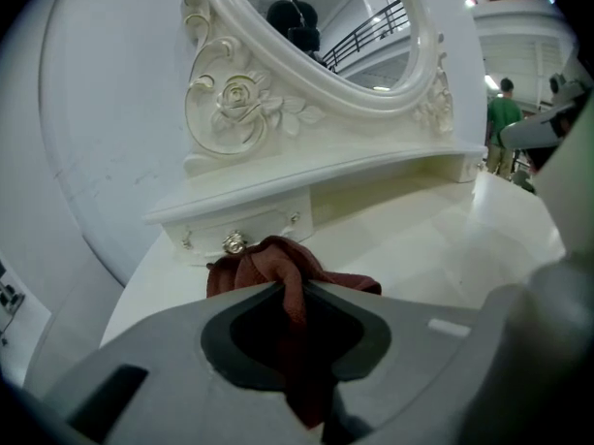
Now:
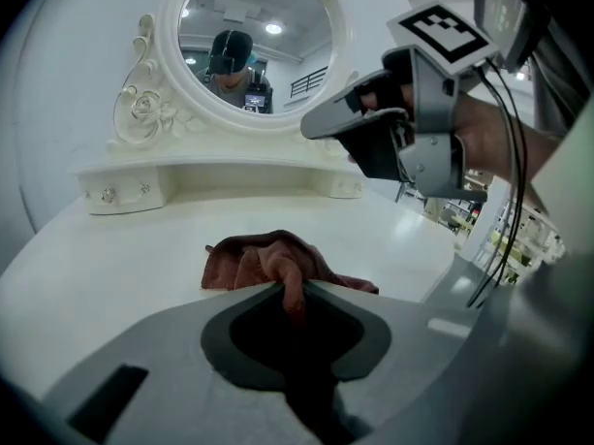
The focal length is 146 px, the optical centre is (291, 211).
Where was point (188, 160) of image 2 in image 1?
[359, 165]
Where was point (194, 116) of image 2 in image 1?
[308, 103]
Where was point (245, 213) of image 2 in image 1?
[420, 223]
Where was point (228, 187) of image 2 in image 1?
[357, 188]
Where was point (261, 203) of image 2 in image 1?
[416, 204]
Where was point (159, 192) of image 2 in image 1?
[310, 218]
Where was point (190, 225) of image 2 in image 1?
[385, 258]
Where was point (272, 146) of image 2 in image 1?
[394, 130]
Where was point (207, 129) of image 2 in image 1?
[326, 118]
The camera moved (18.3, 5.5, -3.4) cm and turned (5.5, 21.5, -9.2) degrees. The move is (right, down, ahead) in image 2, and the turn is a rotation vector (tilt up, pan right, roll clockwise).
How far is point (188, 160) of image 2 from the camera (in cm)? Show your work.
Match in image 1: (359, 165)
Lens distortion: too large to triangulate
Estimated depth: about 19.8 cm
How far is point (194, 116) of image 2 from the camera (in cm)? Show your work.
Match in image 1: (308, 103)
Lens distortion: too large to triangulate
Estimated depth: about 25.3 cm
